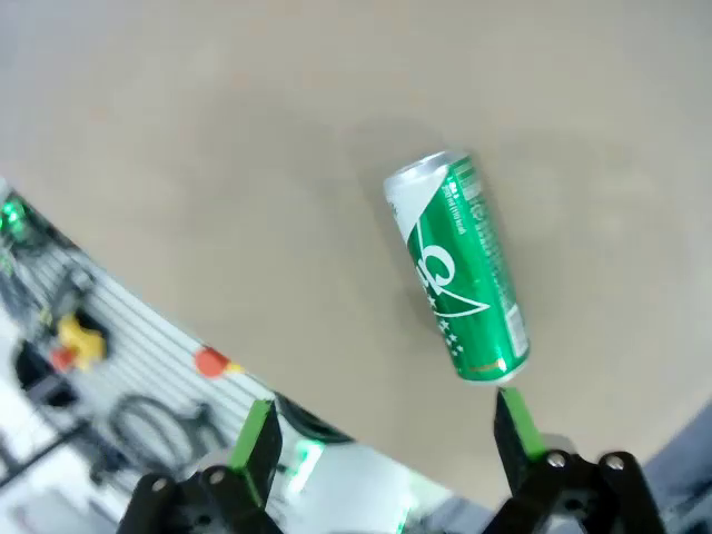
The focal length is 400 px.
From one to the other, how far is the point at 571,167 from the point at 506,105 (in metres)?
0.049

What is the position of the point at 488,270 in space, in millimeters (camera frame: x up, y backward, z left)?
(3, -200, -66)

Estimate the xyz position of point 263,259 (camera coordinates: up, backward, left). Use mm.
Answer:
(12, -276, 68)

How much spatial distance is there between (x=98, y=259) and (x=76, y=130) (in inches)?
5.03

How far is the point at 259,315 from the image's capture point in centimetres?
29.5

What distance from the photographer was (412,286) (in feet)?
0.810

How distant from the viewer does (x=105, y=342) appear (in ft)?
1.895

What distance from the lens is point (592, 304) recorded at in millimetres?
216

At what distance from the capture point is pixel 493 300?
0.668ft

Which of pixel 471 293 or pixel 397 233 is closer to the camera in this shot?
pixel 471 293

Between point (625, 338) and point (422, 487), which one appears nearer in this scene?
point (625, 338)

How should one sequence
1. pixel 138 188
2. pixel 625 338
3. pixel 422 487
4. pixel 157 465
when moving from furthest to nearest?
pixel 157 465
pixel 422 487
pixel 138 188
pixel 625 338

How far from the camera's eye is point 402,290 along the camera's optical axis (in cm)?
25.1

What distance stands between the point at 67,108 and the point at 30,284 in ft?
1.614

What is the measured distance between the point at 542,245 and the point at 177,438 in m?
0.618

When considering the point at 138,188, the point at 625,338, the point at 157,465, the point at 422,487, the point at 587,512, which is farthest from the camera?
the point at 157,465

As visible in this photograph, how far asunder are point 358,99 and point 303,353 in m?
0.182

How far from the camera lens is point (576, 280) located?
0.214 meters

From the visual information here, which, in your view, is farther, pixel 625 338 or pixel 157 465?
pixel 157 465

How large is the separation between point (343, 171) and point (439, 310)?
9.9 centimetres

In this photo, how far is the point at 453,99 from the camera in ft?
0.658

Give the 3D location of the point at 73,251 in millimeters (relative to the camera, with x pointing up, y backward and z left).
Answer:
(39, -529, 456)

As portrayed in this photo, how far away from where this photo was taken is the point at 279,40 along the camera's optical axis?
0.216 metres
